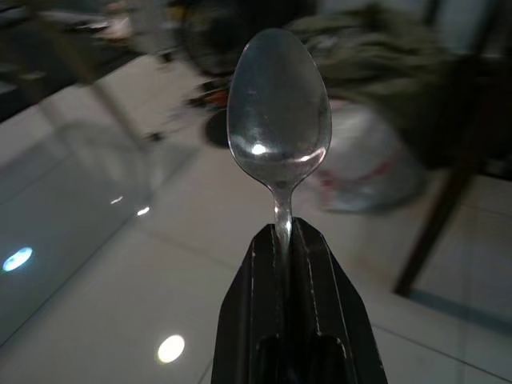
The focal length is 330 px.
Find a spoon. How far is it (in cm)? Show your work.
Position in the image: (278, 111)
Endpoints: (237, 162), (321, 162)
Apparent span = 321 - 237 = 84 px
Actual span ≈ 3.2 cm
Depth = focal length · actual span / apparent span = 330 · 3.2 / 84 = 12.6 cm
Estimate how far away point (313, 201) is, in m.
1.154
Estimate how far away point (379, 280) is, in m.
0.945
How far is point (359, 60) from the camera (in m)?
1.035
